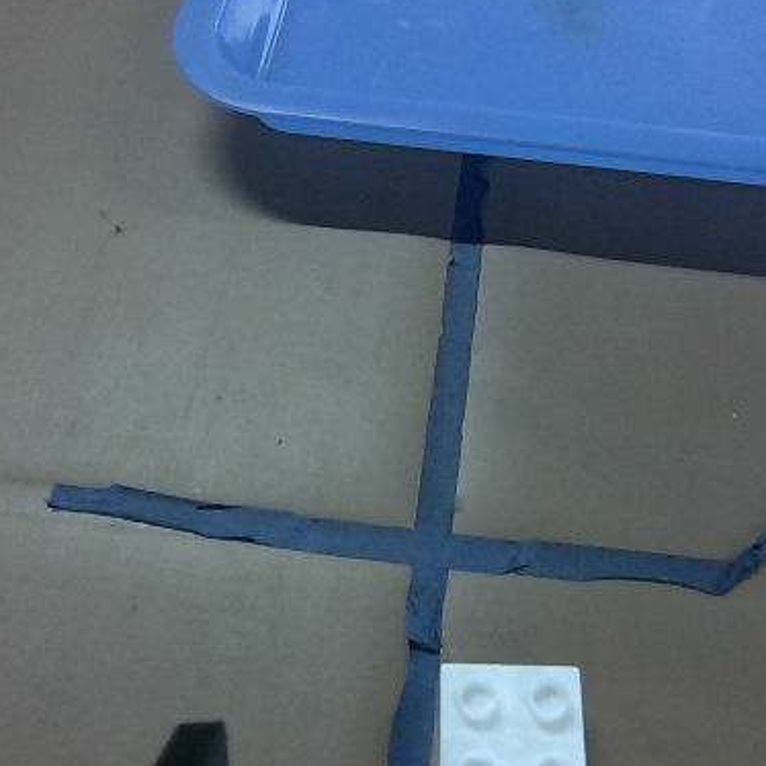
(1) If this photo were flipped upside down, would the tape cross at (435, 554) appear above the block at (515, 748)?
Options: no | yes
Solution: no
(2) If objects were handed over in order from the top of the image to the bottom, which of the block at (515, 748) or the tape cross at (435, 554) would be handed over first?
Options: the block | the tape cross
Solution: the tape cross
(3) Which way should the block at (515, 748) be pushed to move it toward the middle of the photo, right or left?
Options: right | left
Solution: left
